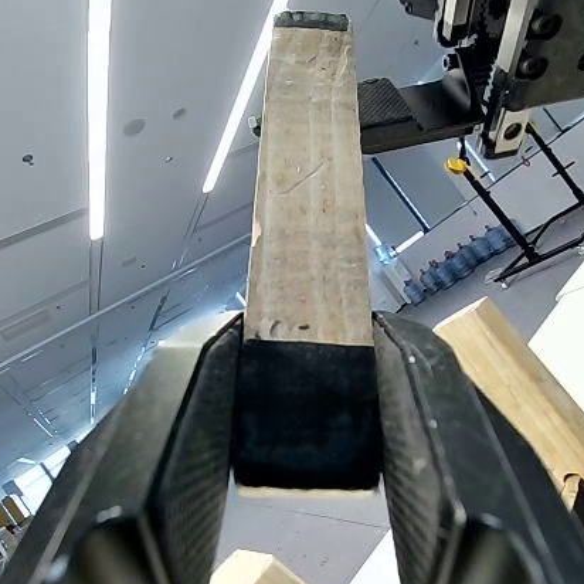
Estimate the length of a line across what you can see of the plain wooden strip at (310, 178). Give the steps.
Real size ≈ 2.8 cm
Edge pixels: (258, 175), (362, 181)
Size in pixels = √((362 - 258)² + (181 - 175)²) = 104 px
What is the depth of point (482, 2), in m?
0.152
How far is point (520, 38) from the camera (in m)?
0.137
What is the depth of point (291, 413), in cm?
8.1
